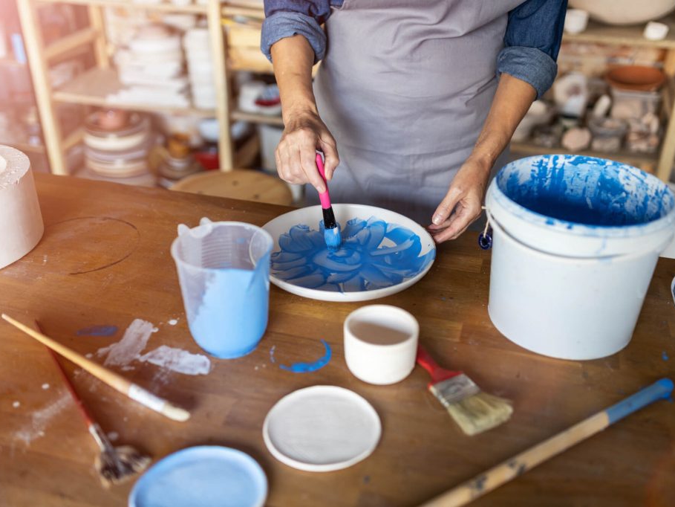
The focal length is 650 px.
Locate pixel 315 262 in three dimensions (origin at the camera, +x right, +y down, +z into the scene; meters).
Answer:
(-0.04, 0.02, 1.21)

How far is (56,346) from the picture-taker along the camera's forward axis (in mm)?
993

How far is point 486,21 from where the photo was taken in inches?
56.4

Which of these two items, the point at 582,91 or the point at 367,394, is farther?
the point at 582,91

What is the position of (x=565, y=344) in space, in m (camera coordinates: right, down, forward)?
(0.35, 0.14, 0.98)

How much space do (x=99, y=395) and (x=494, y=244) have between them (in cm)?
63

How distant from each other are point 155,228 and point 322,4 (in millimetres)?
631

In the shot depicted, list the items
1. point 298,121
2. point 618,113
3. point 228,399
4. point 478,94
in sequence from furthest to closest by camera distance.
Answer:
1. point 618,113
2. point 478,94
3. point 298,121
4. point 228,399

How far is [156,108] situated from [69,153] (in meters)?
0.67

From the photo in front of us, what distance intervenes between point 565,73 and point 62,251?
2306 mm

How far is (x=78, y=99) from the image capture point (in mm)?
3015

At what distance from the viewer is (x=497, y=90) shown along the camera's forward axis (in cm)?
142

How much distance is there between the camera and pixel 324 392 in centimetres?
93

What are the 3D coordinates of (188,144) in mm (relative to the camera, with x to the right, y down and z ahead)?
(-739, -539, 3244)

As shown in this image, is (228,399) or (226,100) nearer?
(228,399)

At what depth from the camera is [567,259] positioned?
35.0 inches

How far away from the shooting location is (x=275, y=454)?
2.71 ft

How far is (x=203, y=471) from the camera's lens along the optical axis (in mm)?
811

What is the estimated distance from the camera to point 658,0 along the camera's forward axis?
233 centimetres

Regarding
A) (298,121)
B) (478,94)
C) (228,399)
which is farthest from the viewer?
(478,94)

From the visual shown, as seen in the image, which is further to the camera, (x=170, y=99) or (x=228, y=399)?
(x=170, y=99)

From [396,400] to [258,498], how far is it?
0.24 m

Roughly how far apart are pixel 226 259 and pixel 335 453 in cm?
38
